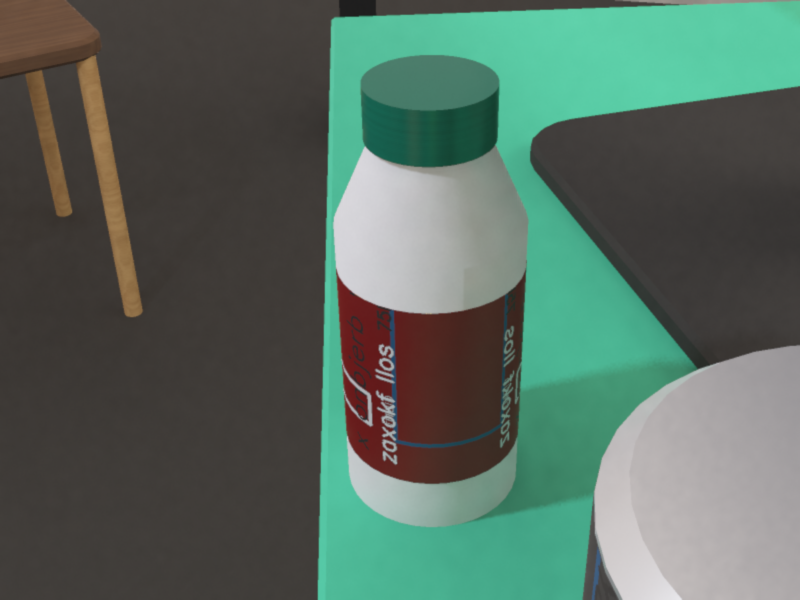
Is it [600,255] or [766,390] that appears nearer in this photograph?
[766,390]

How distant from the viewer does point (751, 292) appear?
0.350m

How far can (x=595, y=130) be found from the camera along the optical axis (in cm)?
44.8

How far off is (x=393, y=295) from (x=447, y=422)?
0.038 metres

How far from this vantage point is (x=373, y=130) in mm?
236

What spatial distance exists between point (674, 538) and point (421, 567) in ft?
0.489

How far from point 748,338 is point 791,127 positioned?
0.500ft

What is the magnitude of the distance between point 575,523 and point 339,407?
78mm

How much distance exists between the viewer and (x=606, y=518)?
0.448 ft

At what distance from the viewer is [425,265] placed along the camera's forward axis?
0.239 m

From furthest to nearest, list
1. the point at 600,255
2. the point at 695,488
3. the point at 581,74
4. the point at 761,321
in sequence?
the point at 581,74 > the point at 600,255 > the point at 761,321 > the point at 695,488

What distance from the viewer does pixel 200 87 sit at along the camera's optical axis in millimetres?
2517

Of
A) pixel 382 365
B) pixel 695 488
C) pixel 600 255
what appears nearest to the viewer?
pixel 695 488

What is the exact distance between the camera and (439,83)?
0.238 metres

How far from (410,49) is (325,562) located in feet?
1.105

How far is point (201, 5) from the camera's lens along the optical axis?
2.972 metres

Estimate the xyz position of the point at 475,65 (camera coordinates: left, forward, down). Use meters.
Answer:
(-0.017, 0.245, -0.052)

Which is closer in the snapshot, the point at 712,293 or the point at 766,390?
the point at 766,390

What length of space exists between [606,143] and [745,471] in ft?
1.027

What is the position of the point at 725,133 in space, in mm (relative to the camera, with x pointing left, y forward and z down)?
(-130, 444, -67)

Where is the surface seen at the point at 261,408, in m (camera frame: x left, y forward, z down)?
(0.196, 1.571, 0.154)

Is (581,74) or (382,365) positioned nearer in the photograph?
(382,365)

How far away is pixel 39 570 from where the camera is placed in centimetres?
132.9
